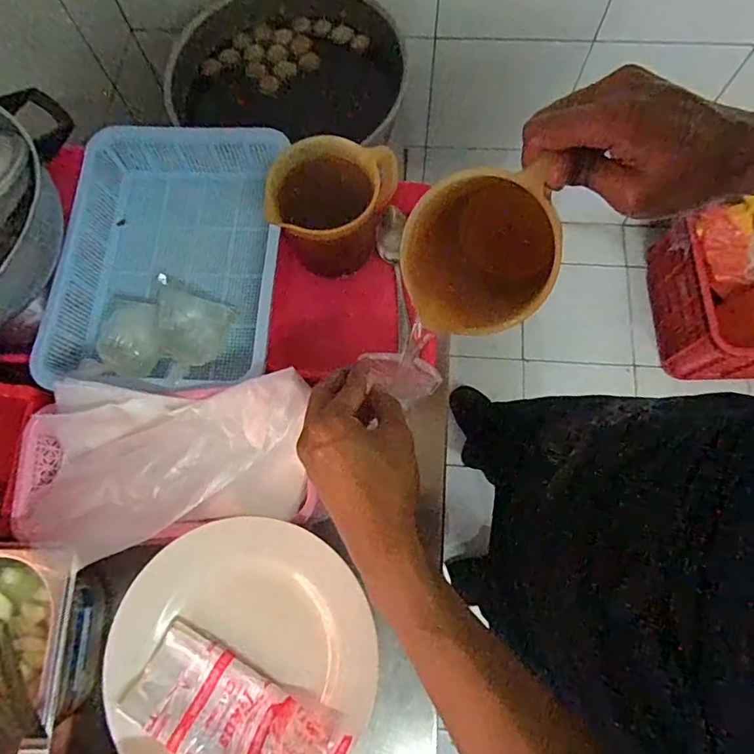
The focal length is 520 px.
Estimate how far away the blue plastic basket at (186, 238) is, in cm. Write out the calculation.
Opposite edges: (167, 128), (169, 386)
Actual size ≈ 27.3 cm
Size in pixels = √((169 − 167)² + (386 − 128)²) = 258 px
Distance = focal length × actual size ÷ size in pixels = 520 × 27.3 ÷ 258 = 55.0 cm
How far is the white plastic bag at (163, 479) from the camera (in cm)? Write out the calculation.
Opposite edges: (30, 506), (305, 491)
Actual size ≈ 24.9 cm
Size in pixels = √((305 − 30)² + (506 − 491)²) = 275 px
Distance = focal length × actual size ÷ size in pixels = 520 × 24.9 ÷ 275 = 47.1 cm
